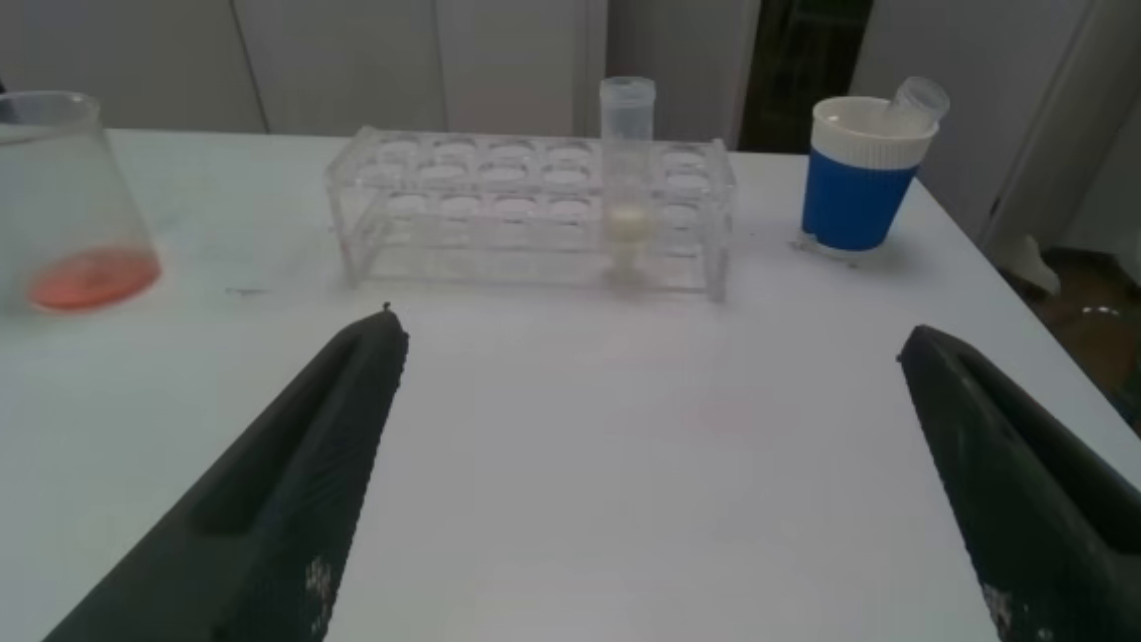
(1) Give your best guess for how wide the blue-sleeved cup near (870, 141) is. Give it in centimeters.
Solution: approx. 6.3 cm
